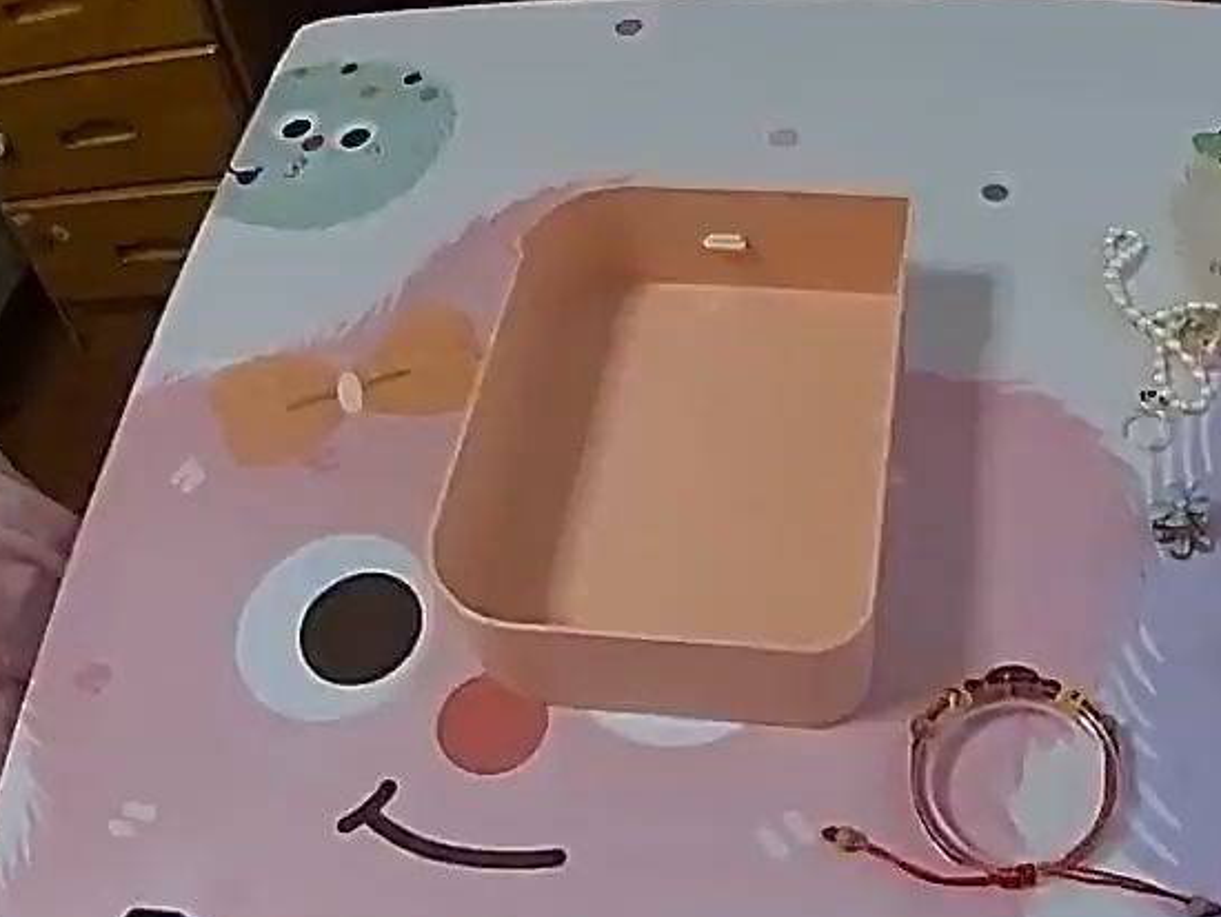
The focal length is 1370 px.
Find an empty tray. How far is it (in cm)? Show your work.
Position in the image: (667, 456)
Opposite edges: (462, 429), (889, 465)
Size in the image = sqrt((889 - 462)^2 + (465 - 429)^2) = 429 px
True size: about 13.7 cm
Distance = focal length * true size / size in the image = 1370 * 13.7 / 429 = 43.8 cm
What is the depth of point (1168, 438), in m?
0.449
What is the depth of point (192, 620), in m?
0.424
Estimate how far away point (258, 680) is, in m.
0.411
